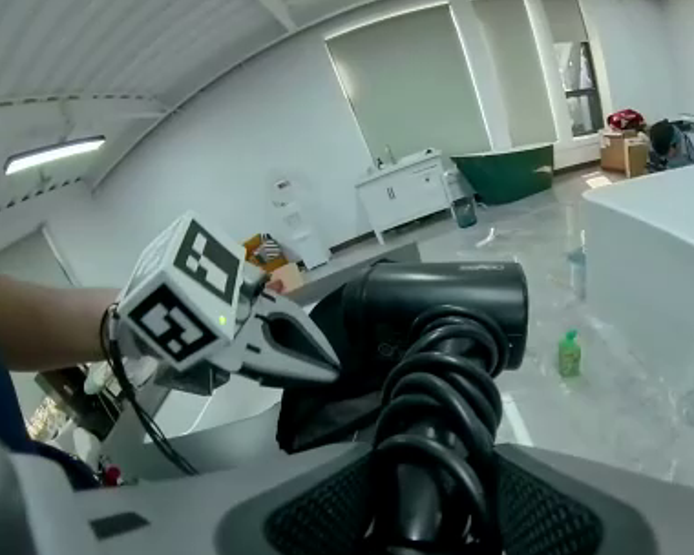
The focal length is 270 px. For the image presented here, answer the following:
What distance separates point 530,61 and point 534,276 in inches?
128.66

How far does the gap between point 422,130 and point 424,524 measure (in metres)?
3.858

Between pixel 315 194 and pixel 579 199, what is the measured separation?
10.380 ft

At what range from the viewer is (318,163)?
140.67 inches

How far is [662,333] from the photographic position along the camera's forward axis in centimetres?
53.0

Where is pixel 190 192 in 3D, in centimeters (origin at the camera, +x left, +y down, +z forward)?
(223.4, -119.8, 387.2)

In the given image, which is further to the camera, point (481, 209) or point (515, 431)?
point (481, 209)

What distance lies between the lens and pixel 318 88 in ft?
10.513

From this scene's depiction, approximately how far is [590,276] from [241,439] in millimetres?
1443

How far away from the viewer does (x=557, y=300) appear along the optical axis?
117.9cm

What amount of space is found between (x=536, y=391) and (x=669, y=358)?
0.537 meters

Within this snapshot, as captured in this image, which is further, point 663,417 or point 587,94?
point 587,94

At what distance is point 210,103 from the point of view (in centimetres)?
337.6

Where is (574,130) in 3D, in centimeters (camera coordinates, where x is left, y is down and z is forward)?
(-311.0, -232.7, 292.3)

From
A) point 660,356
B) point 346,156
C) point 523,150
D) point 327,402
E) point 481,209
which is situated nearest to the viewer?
point 327,402

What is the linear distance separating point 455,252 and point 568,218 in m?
1.093

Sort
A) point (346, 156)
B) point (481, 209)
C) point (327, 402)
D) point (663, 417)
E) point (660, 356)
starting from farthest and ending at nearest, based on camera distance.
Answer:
point (346, 156) → point (481, 209) → point (660, 356) → point (663, 417) → point (327, 402)

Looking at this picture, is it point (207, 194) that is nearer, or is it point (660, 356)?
point (660, 356)

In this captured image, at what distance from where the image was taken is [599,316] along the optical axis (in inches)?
36.50

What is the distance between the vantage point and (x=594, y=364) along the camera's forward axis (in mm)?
773

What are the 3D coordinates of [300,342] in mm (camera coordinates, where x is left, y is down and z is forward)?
(50, 66, 288)

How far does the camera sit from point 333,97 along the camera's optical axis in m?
3.233

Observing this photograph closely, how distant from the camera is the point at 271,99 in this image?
3307mm
